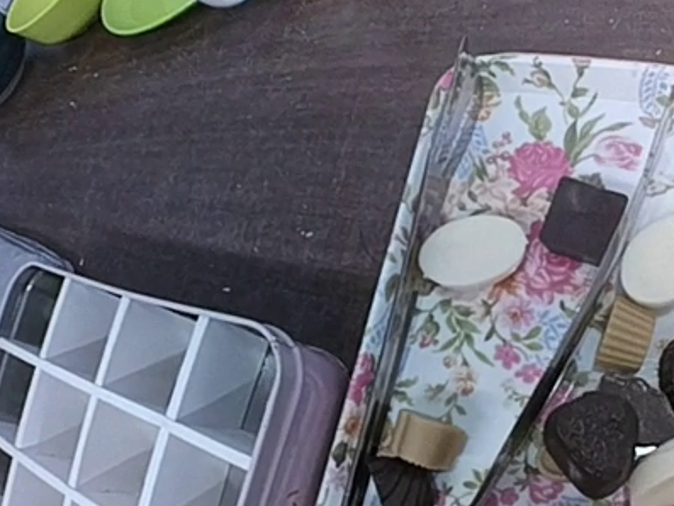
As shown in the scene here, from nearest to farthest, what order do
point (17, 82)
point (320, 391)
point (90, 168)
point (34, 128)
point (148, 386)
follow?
point (320, 391) < point (148, 386) < point (90, 168) < point (34, 128) < point (17, 82)

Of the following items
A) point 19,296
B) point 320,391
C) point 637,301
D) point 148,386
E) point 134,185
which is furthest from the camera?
point 134,185

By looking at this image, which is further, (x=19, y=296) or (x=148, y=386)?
(x=19, y=296)

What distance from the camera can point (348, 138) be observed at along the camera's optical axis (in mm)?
277

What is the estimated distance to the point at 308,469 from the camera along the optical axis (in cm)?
20.4

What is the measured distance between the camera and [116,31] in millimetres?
387

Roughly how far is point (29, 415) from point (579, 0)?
33.2 centimetres

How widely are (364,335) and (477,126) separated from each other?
4.01 inches

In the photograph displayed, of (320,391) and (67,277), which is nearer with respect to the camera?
(320,391)

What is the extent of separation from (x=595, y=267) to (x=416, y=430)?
8.8 centimetres

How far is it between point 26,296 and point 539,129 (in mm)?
265

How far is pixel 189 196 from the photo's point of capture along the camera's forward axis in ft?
1.02

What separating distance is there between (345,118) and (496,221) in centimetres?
10.9

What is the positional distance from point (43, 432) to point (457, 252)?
0.21m

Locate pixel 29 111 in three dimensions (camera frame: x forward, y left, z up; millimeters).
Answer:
(442, 265, 125)

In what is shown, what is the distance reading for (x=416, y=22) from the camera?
288 millimetres

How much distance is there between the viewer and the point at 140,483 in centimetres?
23.6

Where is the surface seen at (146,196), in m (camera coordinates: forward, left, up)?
(0.327, 0.112, 0.034)

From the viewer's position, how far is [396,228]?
0.23m

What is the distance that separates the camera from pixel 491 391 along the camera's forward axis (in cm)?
19.9

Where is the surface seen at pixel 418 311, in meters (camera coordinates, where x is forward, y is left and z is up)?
(0.223, -0.032, -0.023)

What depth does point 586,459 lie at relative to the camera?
0.487 feet
